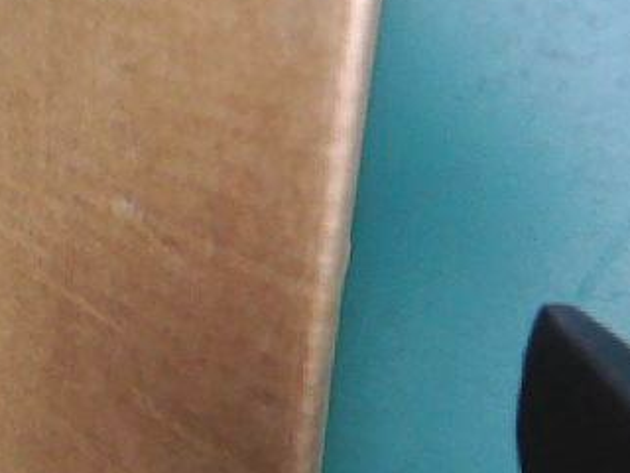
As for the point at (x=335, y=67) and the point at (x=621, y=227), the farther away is the point at (x=621, y=227).
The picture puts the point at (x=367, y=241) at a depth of 8.9 inches.
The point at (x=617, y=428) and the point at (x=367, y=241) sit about 5.0 inches from each other.
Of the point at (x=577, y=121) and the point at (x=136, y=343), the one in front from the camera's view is the point at (x=136, y=343).
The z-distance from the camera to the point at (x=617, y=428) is 4.0 inches.
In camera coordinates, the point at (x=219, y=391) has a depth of 5.1 inches.
